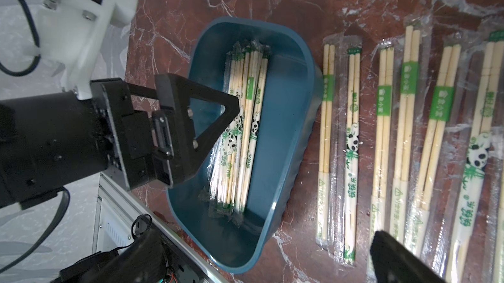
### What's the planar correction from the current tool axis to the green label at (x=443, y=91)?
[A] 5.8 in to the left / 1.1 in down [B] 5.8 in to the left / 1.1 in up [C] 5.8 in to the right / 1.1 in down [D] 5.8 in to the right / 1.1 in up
[D] 5.8 in to the right / 1.1 in up

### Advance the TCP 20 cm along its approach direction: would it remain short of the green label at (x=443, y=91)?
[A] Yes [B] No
[B] No

